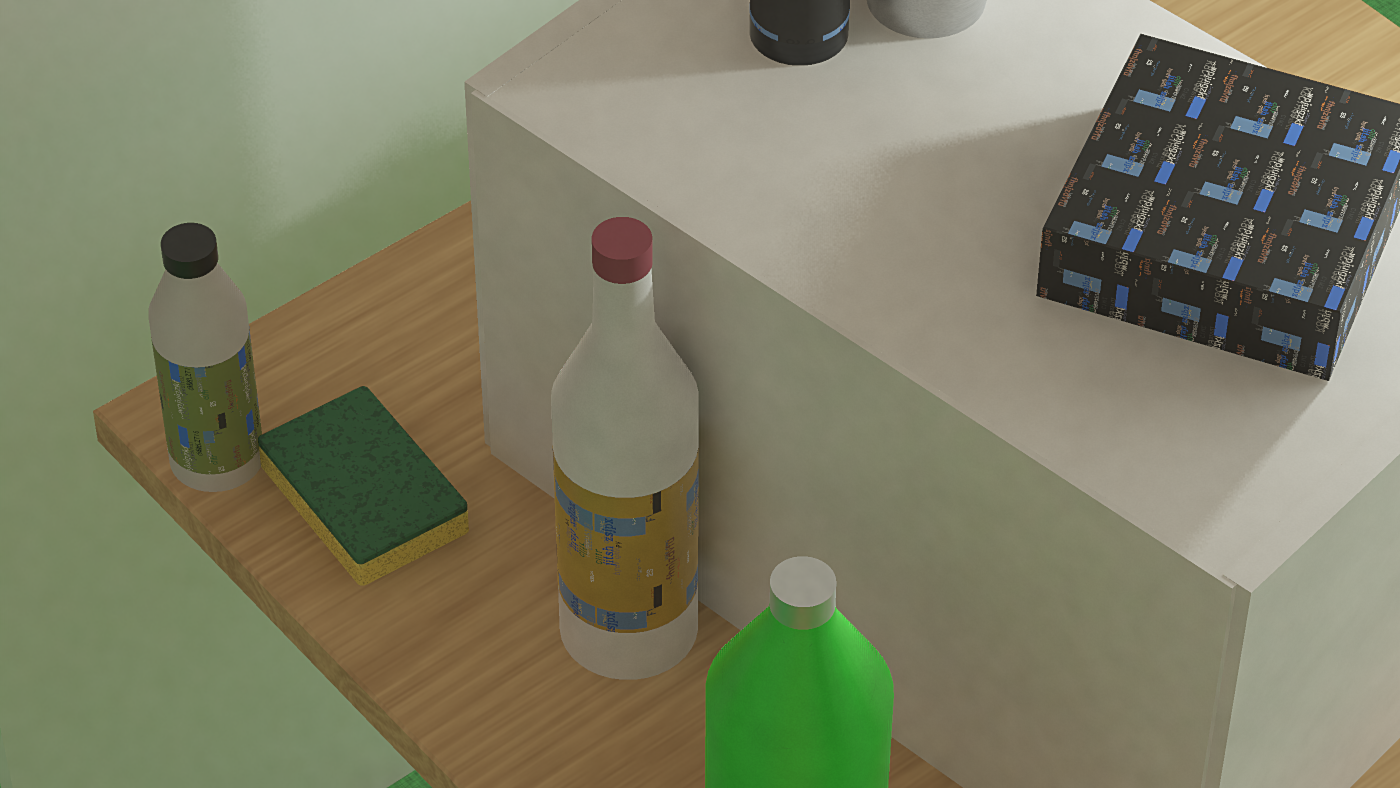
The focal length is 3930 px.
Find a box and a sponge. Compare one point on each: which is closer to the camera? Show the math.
Box: at (1227, 207), depth ≈ 191.5 cm
Sponge: at (363, 485), depth ≈ 219.6 cm
Compare the depths: 191.5 < 219.6
Answer: box
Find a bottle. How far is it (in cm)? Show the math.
Position in the image: (626, 475)
Opposite edges: (553, 448), (697, 448)
Span in pixels = 697 - 553 = 144 px
True span ≈ 7.4 cm
Distance from the camera = focal length × true span / span in pixels = 3930 × 7.4 / 144 = 202.0 cm
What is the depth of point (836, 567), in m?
2.050
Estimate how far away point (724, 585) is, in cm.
214.3
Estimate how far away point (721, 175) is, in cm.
199.9
